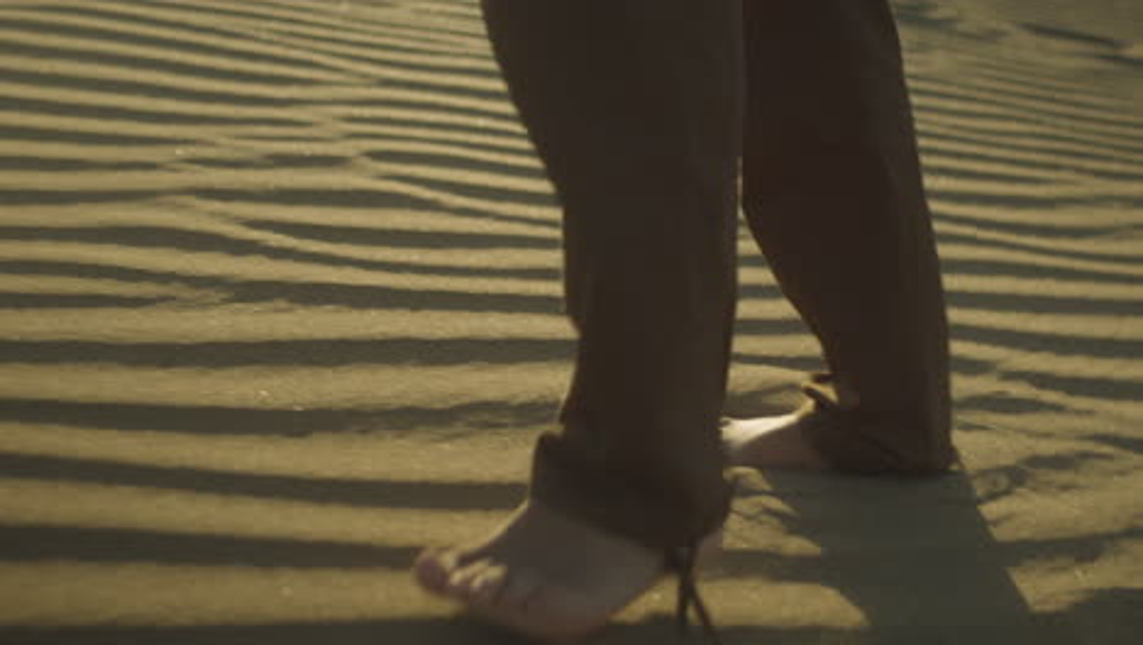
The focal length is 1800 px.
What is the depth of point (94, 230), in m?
1.96
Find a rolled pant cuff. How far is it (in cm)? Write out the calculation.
Pixel: (619, 499)
Endpoints: (533, 470), (711, 531)
Apparent size = sqrt((711 - 533)**2 + (531 - 470)**2) = 188 px
Actual size ~ 14.0 cm
Distance from the camera = focal length * actual size / apparent size = 1800 * 14.0 / 188 = 134.0 cm
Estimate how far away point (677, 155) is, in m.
1.30
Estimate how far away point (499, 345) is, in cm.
182.6
